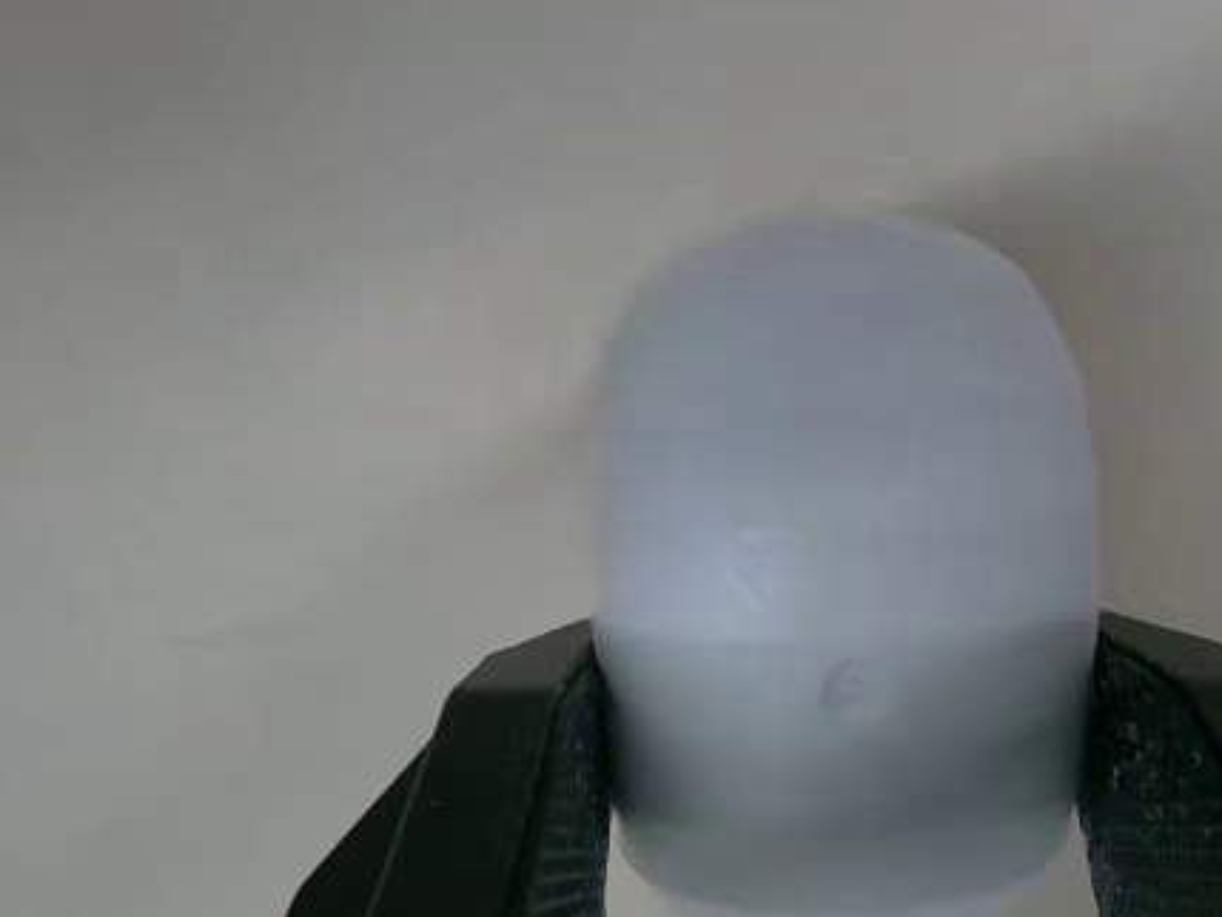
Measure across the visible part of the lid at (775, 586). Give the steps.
Actual size ≈ 3.9 cm
Opposite edges: (596, 586), (1095, 586)
Size in the image = 1095 - 596 = 499 px
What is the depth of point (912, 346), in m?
0.08
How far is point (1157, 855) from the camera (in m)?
0.08
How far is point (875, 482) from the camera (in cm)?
7.8
